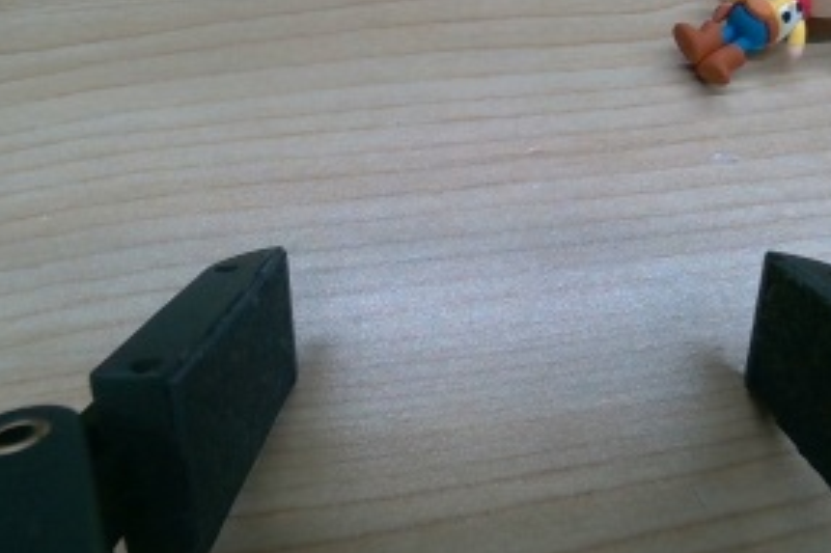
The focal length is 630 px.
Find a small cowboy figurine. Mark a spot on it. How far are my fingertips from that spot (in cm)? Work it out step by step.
Where the fingertips would meet: pixel (517, 294), depth: about 11.4 cm
Small cowboy figurine: pixel (760, 15), depth: about 12.7 cm
Forward = object depth - fingertip depth = 12.7 - 11.4 = 1.3 cm
Right of the fingertips: about 5.1 cm
Down from the fingertips: about -5.6 cm
Straight-line distance = sqrt(forward^2 + right^2 + down^2) = sqrt(1.3^2 + 5.1^2 + (-5.6)^2) = 7.7 cm
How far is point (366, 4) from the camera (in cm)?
14.6
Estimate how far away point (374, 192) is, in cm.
12.0
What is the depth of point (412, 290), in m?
0.111
